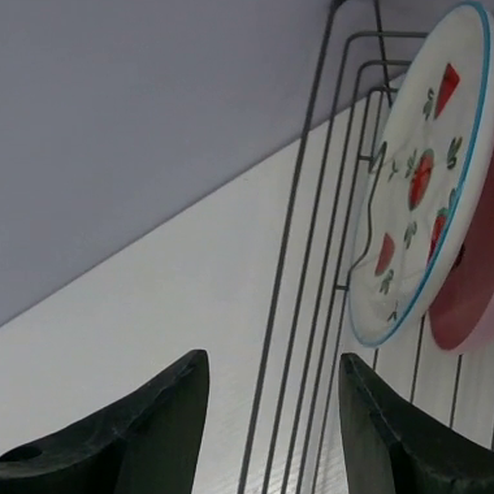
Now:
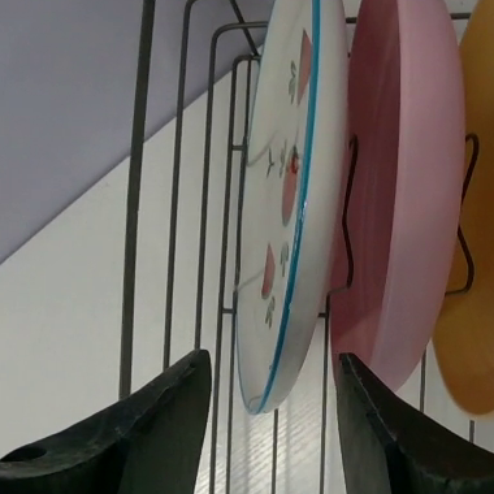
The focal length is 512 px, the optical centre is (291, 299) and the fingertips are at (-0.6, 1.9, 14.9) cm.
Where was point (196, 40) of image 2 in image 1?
[346, 70]
